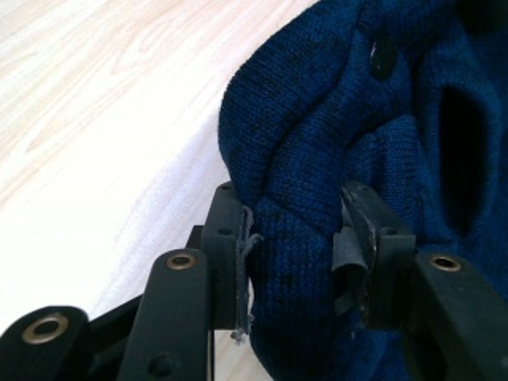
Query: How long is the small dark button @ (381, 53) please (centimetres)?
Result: 1.2 centimetres.
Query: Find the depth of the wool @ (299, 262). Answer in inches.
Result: 3.4 inches.
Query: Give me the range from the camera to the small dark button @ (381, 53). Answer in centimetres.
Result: 9.7 centimetres.
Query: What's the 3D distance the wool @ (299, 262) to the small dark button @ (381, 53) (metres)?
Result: 0.063 metres.
